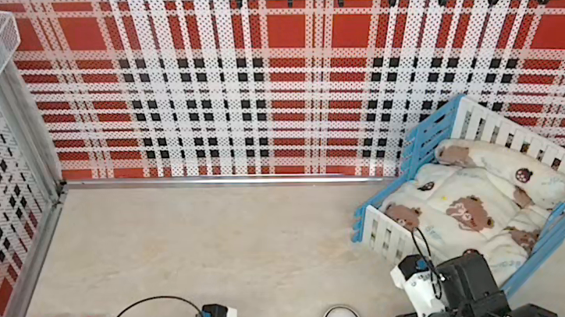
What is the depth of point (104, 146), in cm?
123.5
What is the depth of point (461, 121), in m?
1.117
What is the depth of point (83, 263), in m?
1.101
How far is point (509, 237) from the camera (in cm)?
101.3
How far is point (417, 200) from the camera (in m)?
1.085
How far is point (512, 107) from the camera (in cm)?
115.5
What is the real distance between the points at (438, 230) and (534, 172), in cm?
19.5
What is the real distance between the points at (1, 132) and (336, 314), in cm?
72.2
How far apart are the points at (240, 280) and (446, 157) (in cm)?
47.4
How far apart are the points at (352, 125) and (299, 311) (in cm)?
41.9
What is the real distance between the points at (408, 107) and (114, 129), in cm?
61.6
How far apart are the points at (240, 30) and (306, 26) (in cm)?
11.6
